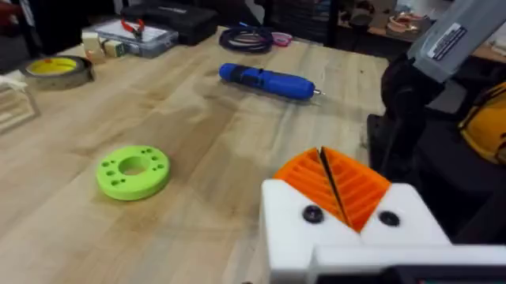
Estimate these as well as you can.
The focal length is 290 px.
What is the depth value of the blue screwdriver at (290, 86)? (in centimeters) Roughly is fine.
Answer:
57 cm
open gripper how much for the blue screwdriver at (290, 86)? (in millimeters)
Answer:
41 mm
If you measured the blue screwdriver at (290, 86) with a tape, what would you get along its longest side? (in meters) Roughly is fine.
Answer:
0.22 m
